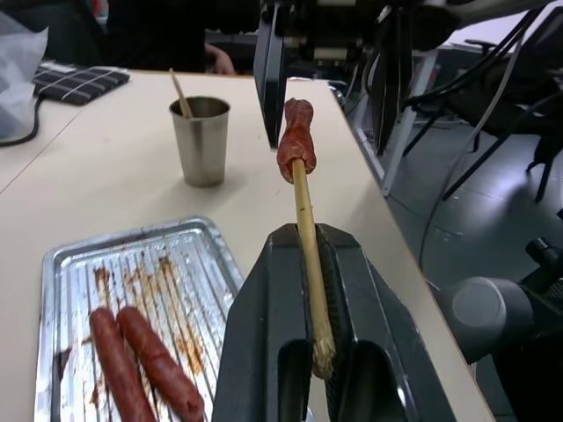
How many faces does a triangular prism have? A triangular prism has five faces.
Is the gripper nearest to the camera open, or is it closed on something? Closed on a wooden stick
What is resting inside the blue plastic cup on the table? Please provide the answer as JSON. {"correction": "The cup is not blue plastic; it is silver-grey and appears metallic.", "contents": "a thin wooden stick"}
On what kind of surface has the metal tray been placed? A pale, light-coloured tabletop
What is the distance between the camera and the wooden skewer at (x=303, y=201)? 103 mm.
